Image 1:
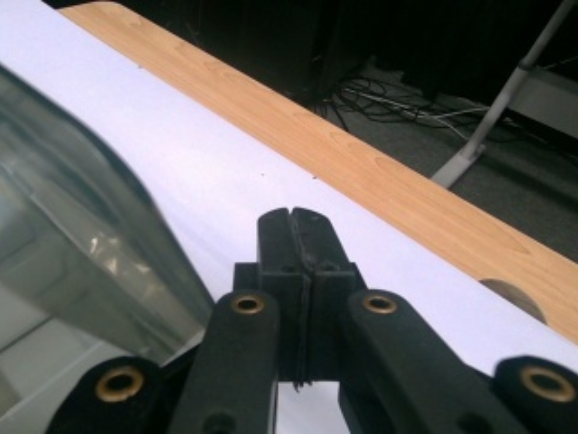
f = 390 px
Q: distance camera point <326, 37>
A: 1377 mm
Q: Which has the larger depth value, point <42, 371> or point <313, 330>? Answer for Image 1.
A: Point <42, 371>
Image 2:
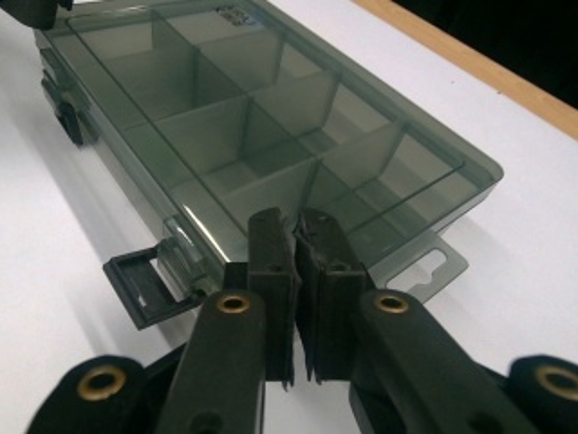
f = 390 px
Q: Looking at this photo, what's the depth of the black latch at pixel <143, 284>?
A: 126 mm
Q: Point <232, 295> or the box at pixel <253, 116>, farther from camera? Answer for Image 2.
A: The box at pixel <253, 116>
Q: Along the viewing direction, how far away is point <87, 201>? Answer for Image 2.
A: 175 mm
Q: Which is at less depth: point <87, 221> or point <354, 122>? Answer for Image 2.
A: Point <87, 221>
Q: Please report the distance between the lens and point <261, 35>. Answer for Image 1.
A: 1389 mm
